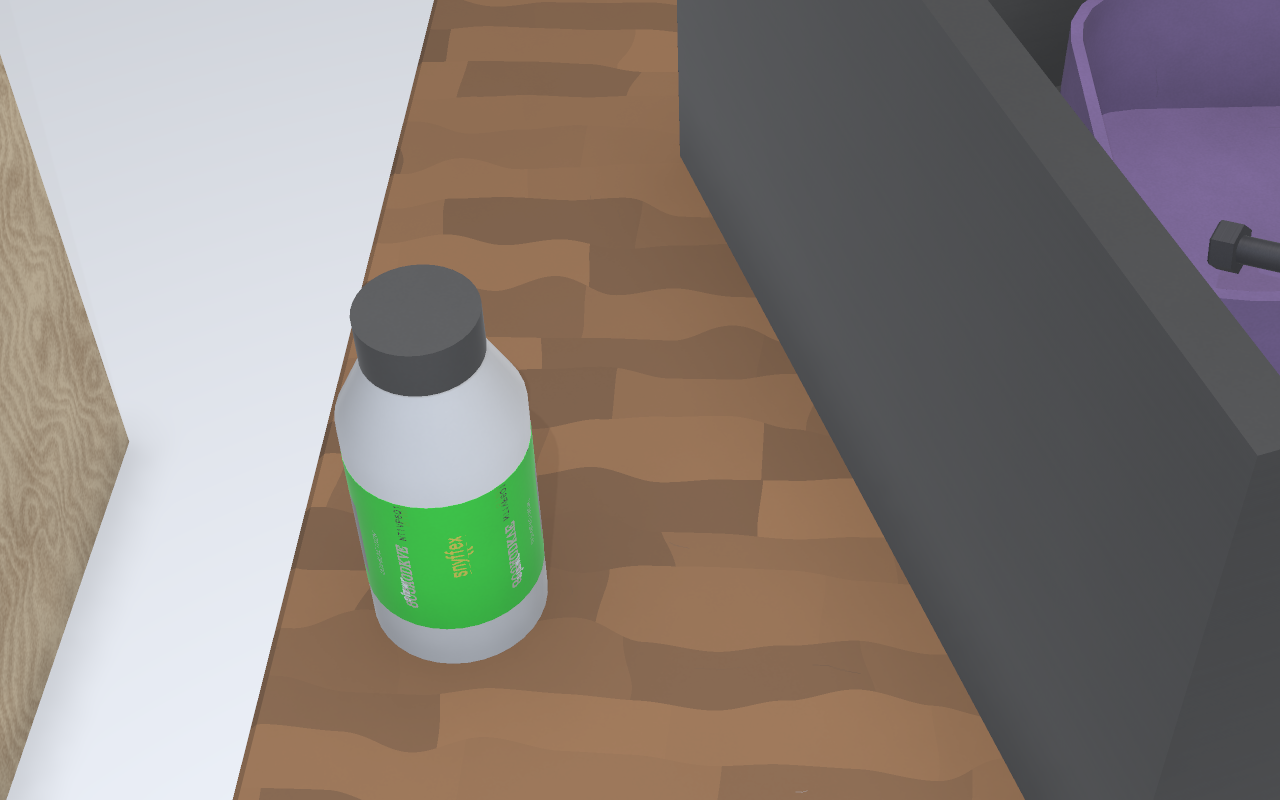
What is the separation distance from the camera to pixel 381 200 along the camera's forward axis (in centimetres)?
155.5

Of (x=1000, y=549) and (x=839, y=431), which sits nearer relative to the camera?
(x=1000, y=549)

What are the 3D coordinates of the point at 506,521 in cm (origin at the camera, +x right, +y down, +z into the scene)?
(-3.2, 2.9, 46.9)

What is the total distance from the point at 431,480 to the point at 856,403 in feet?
0.423

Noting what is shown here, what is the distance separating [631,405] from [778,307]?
0.172 ft

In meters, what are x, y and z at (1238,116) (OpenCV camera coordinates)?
(0.196, -0.093, 0.633)

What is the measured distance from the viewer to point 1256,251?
517 millimetres

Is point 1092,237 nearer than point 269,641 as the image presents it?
Yes

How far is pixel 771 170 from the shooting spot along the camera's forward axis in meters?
0.541

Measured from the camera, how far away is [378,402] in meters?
0.444

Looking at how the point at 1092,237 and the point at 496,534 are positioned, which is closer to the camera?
the point at 1092,237

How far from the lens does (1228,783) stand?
0.398 meters

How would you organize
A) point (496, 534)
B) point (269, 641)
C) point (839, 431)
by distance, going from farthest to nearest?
point (269, 641), point (839, 431), point (496, 534)

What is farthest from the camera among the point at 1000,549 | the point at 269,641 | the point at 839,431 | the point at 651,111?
the point at 269,641

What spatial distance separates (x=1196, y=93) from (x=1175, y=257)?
305mm

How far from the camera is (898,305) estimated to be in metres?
0.466

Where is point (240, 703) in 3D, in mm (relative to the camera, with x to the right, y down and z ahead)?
(-253, 192, 1225)

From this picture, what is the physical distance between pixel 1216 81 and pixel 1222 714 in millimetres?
310

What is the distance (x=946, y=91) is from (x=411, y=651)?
0.203 metres

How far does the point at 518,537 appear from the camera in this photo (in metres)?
0.478

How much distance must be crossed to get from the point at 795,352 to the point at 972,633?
119mm

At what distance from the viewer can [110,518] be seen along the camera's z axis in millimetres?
1334

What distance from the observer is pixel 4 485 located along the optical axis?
116.3 cm
